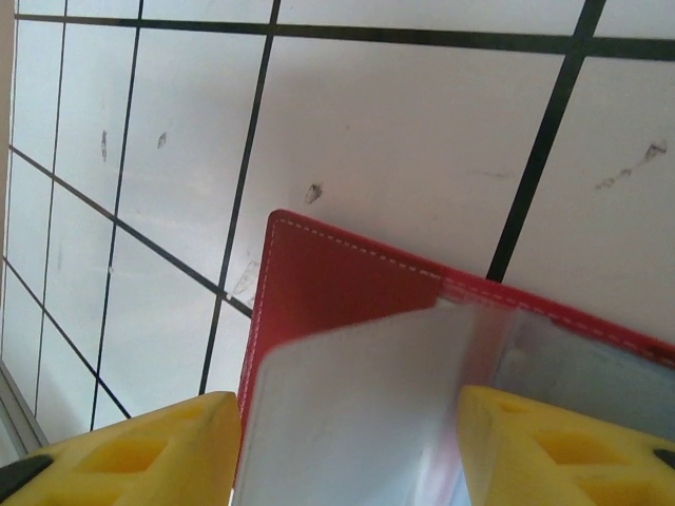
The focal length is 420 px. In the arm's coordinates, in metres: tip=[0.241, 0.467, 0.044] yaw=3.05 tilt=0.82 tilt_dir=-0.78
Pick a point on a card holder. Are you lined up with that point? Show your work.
Card holder: at (338, 279)
Where the gripper would land if lowered straight down: (403, 386)
Error right in the picture ≈ -0.020 m
Error up in the picture ≈ 0.028 m
Picture right, in the arm's axes = (cos(yaw), sin(yaw)) = (cos(3.05), sin(3.05)) = (-0.996, 0.091)
Picture up, in the arm's axes = (-sin(yaw), cos(yaw)) = (-0.091, -0.996)
Move = error right × picture right + error up × picture up = -0.020 × (-0.996, 0.091) + 0.028 × (-0.091, -0.996) = (0.017, -0.030) m
Goal = tip + move = (0.241, 0.467) + (0.017, -0.030) = (0.258, 0.437) m
Length of the move = √(0.017² + (-0.030)²) = 0.034 m
Lined up (within 0.02 m)? 0.034 ≥ 0.02, so no
